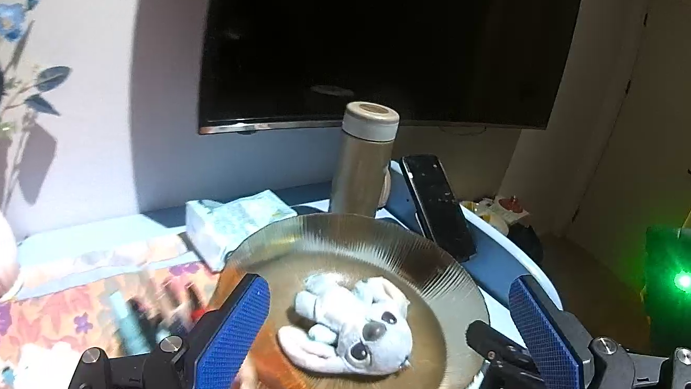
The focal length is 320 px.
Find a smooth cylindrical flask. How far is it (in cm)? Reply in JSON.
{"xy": [366, 158], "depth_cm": 39.8}
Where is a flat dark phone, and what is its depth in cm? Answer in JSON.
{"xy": [437, 200], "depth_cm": 44.1}
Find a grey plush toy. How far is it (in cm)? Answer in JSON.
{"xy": [348, 328], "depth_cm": 28.4}
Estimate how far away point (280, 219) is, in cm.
39.0
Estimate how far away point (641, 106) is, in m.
1.655
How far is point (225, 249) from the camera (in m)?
0.330
